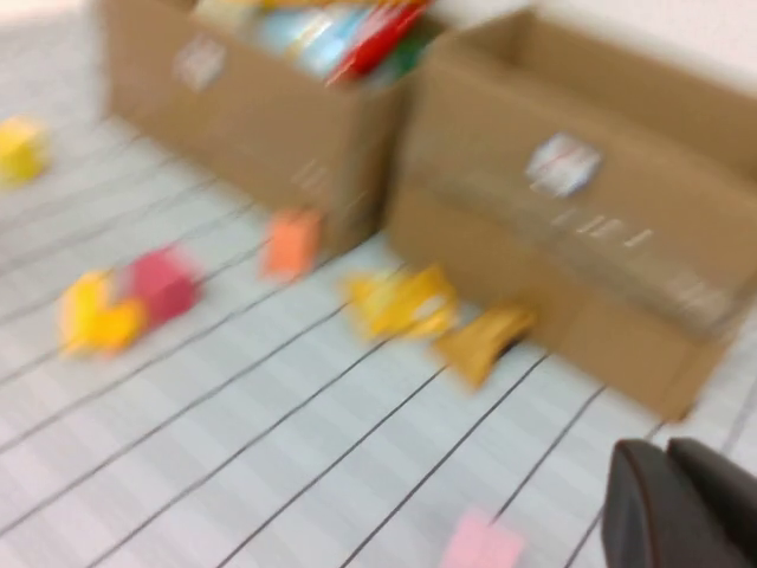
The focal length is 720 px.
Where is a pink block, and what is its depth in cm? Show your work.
Location: (163, 281)
Opposite edges: (145, 256), (182, 313)
Apparent span = sqrt((182 - 145)^2 + (313 - 256)^2) = 68 px
Real span ≈ 5.0 cm
Depth = focal length * real span / apparent span = 720 * 5.0 / 68 = 52.9 cm
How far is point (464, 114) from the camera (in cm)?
51.7
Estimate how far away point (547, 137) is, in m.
0.486
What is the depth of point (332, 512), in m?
0.430
